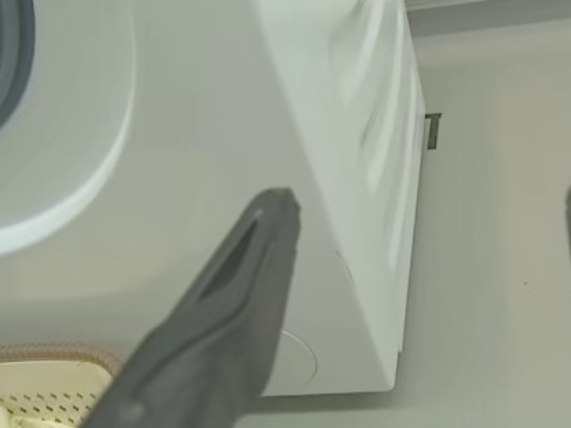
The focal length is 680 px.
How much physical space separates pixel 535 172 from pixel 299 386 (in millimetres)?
357

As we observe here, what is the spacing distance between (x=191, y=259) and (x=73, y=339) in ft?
0.497

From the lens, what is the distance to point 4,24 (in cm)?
40.9

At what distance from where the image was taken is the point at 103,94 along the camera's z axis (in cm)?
43.0

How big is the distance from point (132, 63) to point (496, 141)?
1.723ft

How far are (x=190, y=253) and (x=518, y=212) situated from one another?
371 mm

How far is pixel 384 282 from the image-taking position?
561 mm

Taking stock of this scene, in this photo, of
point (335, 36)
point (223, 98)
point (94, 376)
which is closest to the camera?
point (223, 98)

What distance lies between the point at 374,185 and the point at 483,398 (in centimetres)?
19.8

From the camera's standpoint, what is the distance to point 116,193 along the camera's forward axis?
1.534 feet

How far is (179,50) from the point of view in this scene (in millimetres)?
376

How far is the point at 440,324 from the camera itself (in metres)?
0.634

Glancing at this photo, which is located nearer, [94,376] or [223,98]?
[223,98]

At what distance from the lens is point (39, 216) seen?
0.522 m

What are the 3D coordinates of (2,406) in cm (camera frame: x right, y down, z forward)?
(-21.4, 14.6, 61.0)

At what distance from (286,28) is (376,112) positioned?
0.203 m

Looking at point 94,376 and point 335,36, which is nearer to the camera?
point 335,36

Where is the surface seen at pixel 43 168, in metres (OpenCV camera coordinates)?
(-0.156, -0.033, 0.492)

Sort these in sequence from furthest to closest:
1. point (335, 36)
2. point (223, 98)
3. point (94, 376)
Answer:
point (94, 376)
point (335, 36)
point (223, 98)

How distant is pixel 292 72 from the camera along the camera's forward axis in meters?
0.388

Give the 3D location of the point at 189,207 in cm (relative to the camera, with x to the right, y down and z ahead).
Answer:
(-5.9, -0.6, 46.1)

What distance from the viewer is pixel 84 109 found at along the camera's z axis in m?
0.445
